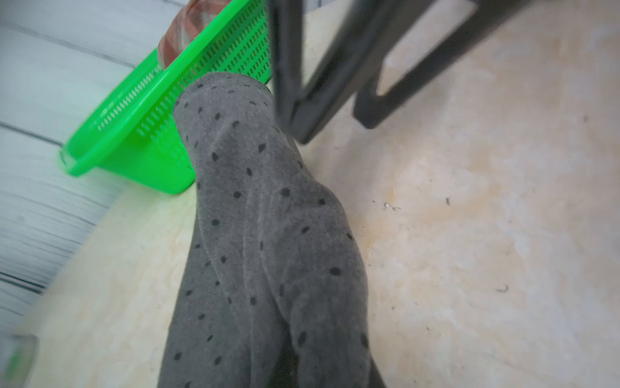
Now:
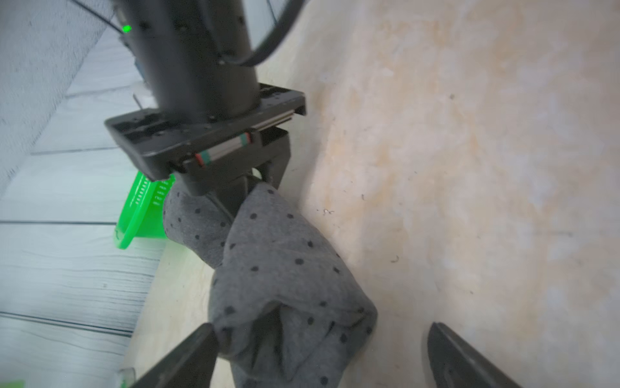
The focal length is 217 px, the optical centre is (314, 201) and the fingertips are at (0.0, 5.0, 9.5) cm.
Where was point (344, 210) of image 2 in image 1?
[417, 211]
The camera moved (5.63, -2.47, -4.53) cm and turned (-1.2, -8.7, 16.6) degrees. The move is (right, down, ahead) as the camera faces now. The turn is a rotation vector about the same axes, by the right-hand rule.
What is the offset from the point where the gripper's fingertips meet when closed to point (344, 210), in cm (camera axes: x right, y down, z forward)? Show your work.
Match in image 1: (417, 211)
Lens distortion: small
Corrected for the turn = (417, 211) rotated by (1.2, 8.7, -16.6) degrees = (458, 170)
Disparity in x = 458 - 344 = 114 px
Pixels from centre = 458 - 314 = 144 px
Depth = (focal length × move right - pixels from centre × move ahead) / disparity = (217 × 5.63 - 144 × (-4.53)) / 114 = (1221.71 - (-652.32)) / 114 = 1874.03 / 114 = 16.4 cm
Right of the camera = (x - centre x) × depth / focal length = (344 - 314) × 16.4 / 217 = 2.3 cm
Down from the camera = (y - centre y) × depth / focal length = (210 - 201) × 16.4 / 217 = 0.7 cm
From the fingertips = (right, down, depth) - fingertips = (2.3, 0.7, 16.4) - (0.0, 5.0, 9.5) = (2.3, -4.3, 6.9) cm
Would closing now pinch that exact spot? no
